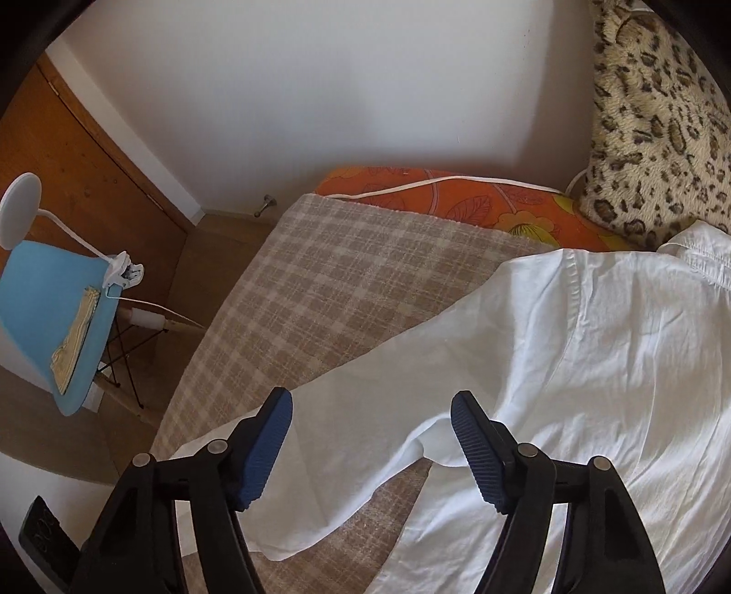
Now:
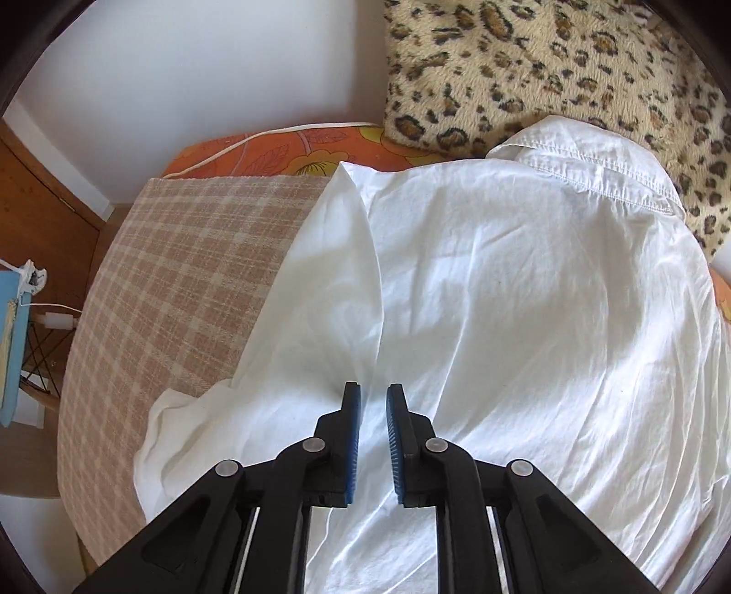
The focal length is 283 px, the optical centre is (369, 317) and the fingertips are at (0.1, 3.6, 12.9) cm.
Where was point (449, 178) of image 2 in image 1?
[640, 266]
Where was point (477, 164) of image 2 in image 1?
[657, 258]
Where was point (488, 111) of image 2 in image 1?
[661, 210]
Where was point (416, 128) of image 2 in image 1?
[611, 212]
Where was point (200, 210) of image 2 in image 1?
[408, 247]
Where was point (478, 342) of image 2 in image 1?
[661, 398]
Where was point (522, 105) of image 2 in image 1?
[683, 208]
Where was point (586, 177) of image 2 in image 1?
[715, 273]
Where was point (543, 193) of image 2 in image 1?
[692, 284]
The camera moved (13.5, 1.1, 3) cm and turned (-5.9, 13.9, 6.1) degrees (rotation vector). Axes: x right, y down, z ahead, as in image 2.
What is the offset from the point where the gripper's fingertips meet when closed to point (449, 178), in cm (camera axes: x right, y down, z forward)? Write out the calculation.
Match in image 1: (640, 266)
Lens distortion: too large to triangulate
Depth by eye ≈ 17.8 cm
Right of the camera ≈ 5.7 cm
Down from the camera ≈ -10.0 cm
From the fingertips = (right, down, depth) - fingertips = (5.7, -10.0, 17.8) - (0.1, 3.6, 12.9) = (5.6, -13.6, 4.9) cm
Between the fingers? no
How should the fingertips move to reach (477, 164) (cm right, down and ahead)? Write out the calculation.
Match in image 1: (657, 258)
Lens distortion: too large to triangulate
Depth by eye ≈ 16.8 cm
Right of the camera ≈ 7.7 cm
Down from the camera ≈ -10.9 cm
From the fingertips = (right, down, depth) - fingertips = (7.7, -10.9, 16.8) - (0.1, 3.6, 12.9) = (7.6, -14.5, 3.9) cm
Between the fingers? no
